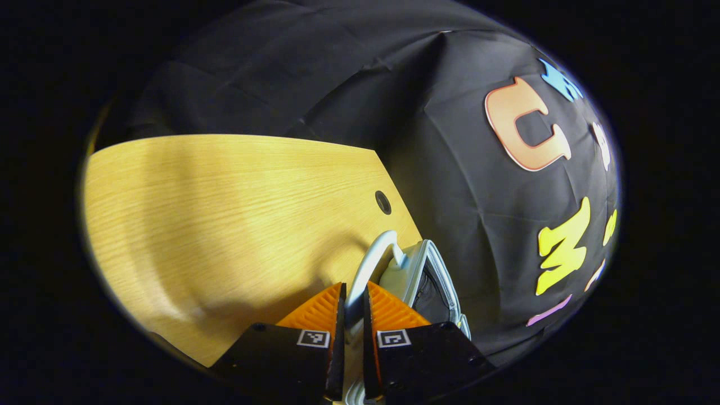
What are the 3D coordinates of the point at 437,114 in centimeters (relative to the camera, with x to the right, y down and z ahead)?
(19.8, -25.9, 36.7)

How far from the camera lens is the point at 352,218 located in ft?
0.791

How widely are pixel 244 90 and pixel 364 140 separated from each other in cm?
36.4

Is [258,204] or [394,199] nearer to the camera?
[258,204]

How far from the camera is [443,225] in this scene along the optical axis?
430 millimetres

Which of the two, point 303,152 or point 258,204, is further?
point 303,152

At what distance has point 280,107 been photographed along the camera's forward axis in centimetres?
38.2

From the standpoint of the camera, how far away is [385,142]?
45.0cm

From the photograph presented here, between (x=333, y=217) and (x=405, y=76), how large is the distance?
0.476 m

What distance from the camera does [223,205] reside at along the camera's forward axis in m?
0.109

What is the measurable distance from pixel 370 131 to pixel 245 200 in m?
0.420

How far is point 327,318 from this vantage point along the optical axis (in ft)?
0.266

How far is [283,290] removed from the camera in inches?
4.61

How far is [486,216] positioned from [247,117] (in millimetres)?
687

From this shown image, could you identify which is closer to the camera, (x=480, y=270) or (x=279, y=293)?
(x=279, y=293)

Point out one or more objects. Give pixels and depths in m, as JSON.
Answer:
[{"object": "suitcase", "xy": [427, 275], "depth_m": 0.245}]

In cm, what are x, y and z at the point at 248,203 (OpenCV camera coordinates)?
(-9.2, -0.2, 13.1)

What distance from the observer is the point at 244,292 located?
3.63 inches
